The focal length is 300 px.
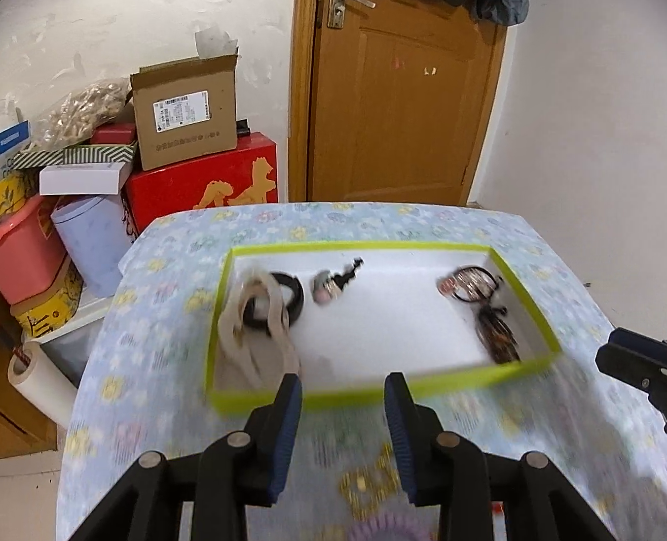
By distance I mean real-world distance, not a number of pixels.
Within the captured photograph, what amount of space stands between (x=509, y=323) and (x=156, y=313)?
13.57 inches

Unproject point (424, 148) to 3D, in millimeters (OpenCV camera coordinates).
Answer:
(357, -501, 1115)

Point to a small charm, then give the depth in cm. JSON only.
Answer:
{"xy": [329, 285], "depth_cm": 26.1}

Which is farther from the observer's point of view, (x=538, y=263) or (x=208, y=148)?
(x=208, y=148)

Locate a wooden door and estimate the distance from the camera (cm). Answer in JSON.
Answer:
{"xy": [395, 88], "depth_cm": 89.6}

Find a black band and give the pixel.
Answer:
(295, 302)

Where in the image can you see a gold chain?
[371,487]

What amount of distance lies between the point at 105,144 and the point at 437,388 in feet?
2.391

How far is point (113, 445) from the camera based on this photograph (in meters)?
0.147

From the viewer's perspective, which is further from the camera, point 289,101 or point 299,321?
point 289,101

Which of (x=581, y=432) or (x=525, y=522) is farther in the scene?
(x=581, y=432)

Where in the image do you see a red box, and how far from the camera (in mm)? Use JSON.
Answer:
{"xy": [203, 186], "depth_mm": 698}

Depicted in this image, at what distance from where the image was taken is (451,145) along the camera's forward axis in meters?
1.165

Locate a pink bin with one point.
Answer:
(16, 255)

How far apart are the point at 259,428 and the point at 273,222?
318 millimetres

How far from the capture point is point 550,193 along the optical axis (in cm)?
104.5

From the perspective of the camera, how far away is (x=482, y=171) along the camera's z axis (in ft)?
4.426

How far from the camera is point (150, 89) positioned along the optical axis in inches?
19.44

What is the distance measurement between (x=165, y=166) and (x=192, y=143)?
0.085 m

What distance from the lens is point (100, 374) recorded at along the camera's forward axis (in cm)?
19.1

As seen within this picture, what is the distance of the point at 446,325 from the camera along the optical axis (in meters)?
0.256

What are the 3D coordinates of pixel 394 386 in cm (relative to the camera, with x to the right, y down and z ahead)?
(2.2, 4.1, 10.1)

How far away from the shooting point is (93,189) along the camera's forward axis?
472mm
